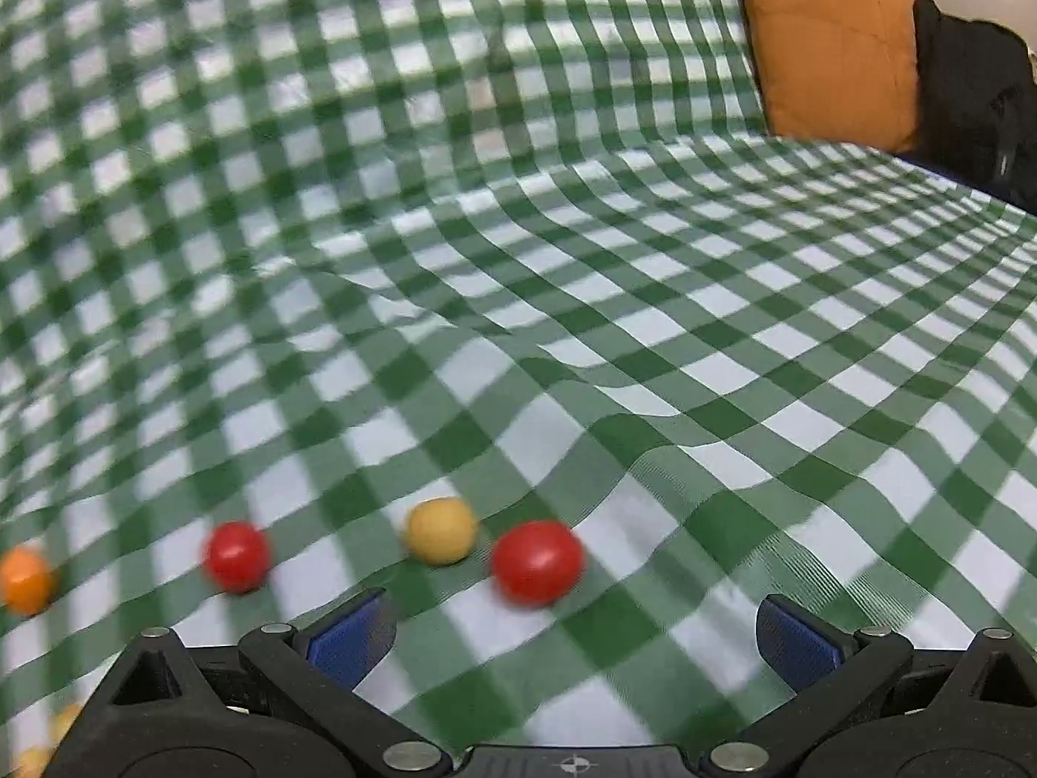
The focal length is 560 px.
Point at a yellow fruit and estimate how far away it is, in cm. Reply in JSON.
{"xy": [439, 529], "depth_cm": 19.5}
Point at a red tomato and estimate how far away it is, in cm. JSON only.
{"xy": [538, 558], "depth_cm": 18.4}
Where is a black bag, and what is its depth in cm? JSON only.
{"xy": [999, 133], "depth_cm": 53.4}
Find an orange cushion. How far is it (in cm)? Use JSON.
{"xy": [831, 33], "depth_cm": 54.8}
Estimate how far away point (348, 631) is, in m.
0.104
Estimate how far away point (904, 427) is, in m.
0.243
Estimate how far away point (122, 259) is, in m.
0.342
